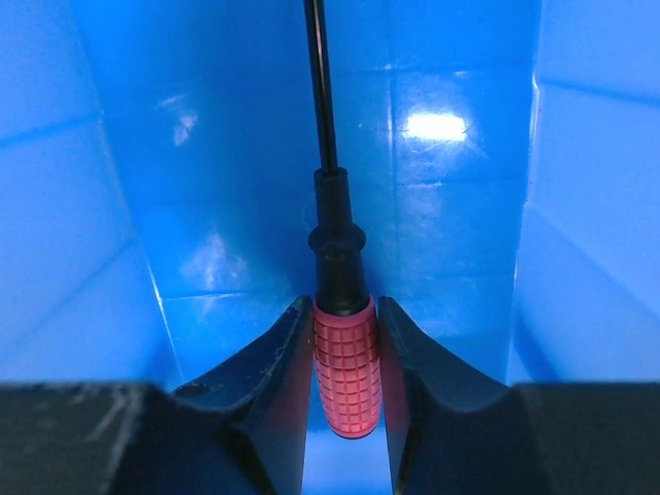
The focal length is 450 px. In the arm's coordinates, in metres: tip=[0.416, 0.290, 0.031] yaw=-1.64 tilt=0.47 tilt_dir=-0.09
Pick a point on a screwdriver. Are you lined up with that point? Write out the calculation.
Screwdriver: at (334, 243)
Spot straight below the gripper: (347, 303)
Error right in the image ≈ -0.003 m
Error up in the image ≈ 0.028 m
Image right, in the arm's axes = (cos(yaw), sin(yaw)) = (cos(-1.64), sin(-1.64)) = (-0.069, -0.998)
Image up, in the arm's axes = (-sin(yaw), cos(yaw)) = (0.998, -0.069)
Move = error right × image right + error up × image up = -0.003 × (-0.069, -0.998) + 0.028 × (0.998, -0.069) = (0.028, 0.001) m
Goal = tip + move = (0.416, 0.290) + (0.028, 0.001) = (0.444, 0.291) m
Distance to move = √(0.028² + 0.001²) = 0.028 m
Lined up (within 0.02 m)? 0.028 ≥ 0.02, so no
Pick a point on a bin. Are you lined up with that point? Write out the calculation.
Bin: at (17, 205)
Spot straight below the gripper: (347, 303)
Error right in the image ≈ -0.069 m
Error up in the image ≈ 0.048 m
Image right, in the arm's axes = (cos(yaw), sin(yaw)) = (cos(-1.64), sin(-1.64)) = (-0.069, -0.998)
Image up, in the arm's axes = (-sin(yaw), cos(yaw)) = (0.998, -0.069)
Move = error right × image right + error up × image up = -0.069 × (-0.069, -0.998) + 0.048 × (0.998, -0.069) = (0.053, 0.066) m
Goal = tip + move = (0.416, 0.290) + (0.053, 0.066) = (0.469, 0.356) m
Distance to move = √(0.053² + 0.066²) = 0.085 m
Lined up (within 0.02 m)? 0.085 ≥ 0.02, so no
